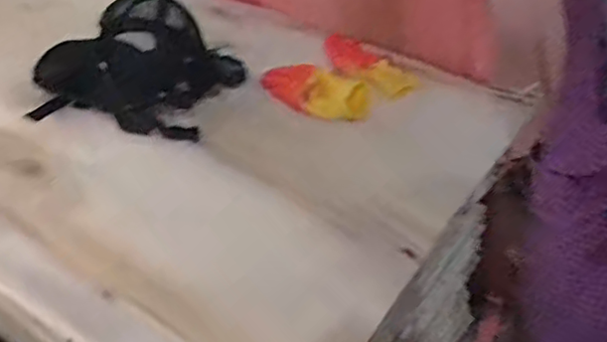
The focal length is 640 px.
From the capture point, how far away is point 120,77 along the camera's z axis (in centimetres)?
102.4

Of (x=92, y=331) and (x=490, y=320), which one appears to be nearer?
(x=92, y=331)

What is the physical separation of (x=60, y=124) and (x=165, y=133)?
0.192m

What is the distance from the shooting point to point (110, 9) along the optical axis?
99.3 cm

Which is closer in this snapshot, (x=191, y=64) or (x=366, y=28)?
(x=191, y=64)

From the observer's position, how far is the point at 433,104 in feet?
4.031

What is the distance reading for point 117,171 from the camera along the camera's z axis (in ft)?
3.267

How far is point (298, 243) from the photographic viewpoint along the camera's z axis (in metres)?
0.964

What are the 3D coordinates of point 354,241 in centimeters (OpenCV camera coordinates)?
(7.5, 10.5, 97.0)

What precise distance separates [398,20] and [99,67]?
667mm

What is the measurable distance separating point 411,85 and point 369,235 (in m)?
0.406

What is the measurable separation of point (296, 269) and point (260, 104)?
353 mm

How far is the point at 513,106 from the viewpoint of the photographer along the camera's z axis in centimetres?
128.3

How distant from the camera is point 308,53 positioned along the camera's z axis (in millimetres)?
1283

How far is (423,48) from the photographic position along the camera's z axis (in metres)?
1.447

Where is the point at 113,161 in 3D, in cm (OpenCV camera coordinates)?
(-30.3, -1.5, 100.9)

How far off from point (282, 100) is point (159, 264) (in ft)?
1.372

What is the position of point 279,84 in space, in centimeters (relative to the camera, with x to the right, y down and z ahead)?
(-4.4, -15.9, 116.7)

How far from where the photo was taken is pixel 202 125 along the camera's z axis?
1.063m

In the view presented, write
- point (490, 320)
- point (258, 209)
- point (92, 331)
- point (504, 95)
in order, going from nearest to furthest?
point (92, 331), point (258, 209), point (504, 95), point (490, 320)

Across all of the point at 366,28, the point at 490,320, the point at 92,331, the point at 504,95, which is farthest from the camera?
the point at 490,320

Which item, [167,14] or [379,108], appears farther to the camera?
[379,108]

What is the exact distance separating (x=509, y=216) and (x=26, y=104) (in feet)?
3.680
